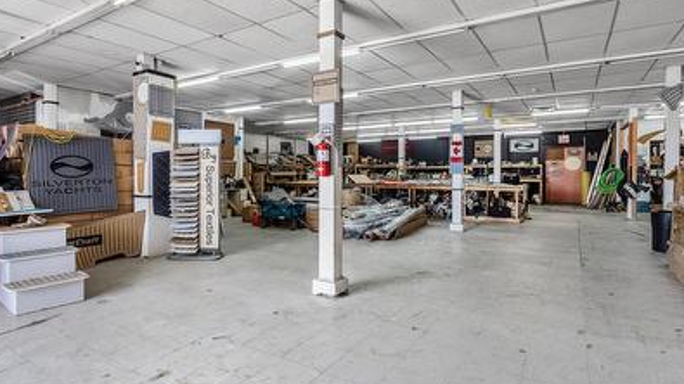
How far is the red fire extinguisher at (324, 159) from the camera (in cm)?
395.5
